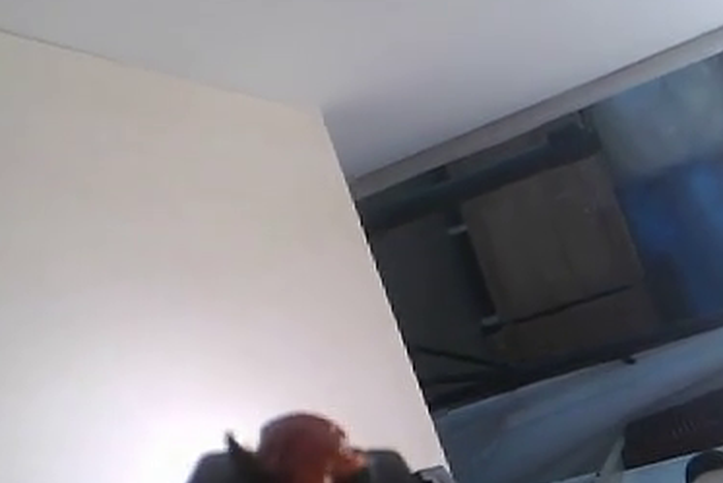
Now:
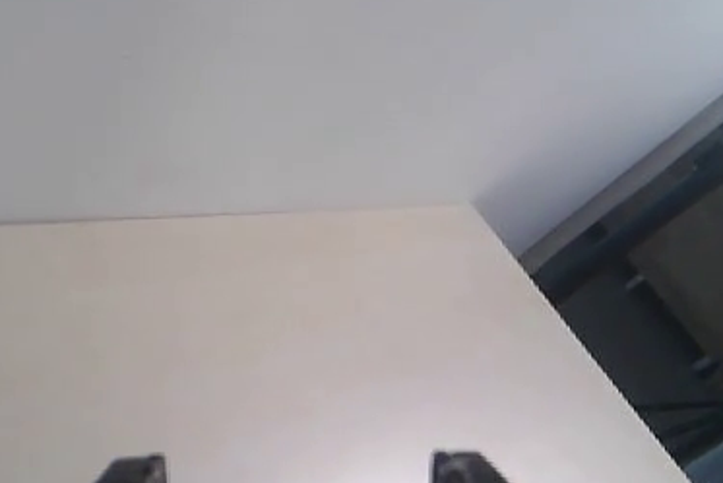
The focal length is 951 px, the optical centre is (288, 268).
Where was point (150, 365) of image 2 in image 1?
out of view
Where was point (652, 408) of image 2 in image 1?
[433, 352]
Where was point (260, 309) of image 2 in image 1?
[35, 161]
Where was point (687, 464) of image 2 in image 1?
[446, 411]
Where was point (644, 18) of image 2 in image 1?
out of view
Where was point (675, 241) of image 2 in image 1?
[504, 203]
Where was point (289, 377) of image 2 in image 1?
[44, 249]
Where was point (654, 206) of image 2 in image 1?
[497, 166]
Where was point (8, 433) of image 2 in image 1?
out of view
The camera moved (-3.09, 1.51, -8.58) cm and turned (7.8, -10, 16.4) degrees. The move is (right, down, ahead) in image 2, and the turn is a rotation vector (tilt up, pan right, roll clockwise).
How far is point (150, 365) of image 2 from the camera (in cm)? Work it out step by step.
Match in image 1: out of view, so can't triangulate
Depth by eye ≈ 53.2 cm
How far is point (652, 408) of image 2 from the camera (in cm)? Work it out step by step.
Match in image 1: (433, 352)
Lens distortion: small
Corrected for the turn = (433, 352) rotated by (-7.8, 10, -16.4) degrees = (650, 418)
Disparity in y = 418 - 408 = 10 px
Pixels from centre = 418 - 268 = 150 px
Depth = (focal length * move down - pixels from centre * move ahead) / disparity = (951 * 1.51 - 150 * (-8.58)) / 10 = (1436.01 - (-1287)) / 10 = 2723.01 / 10 = 272.3 cm
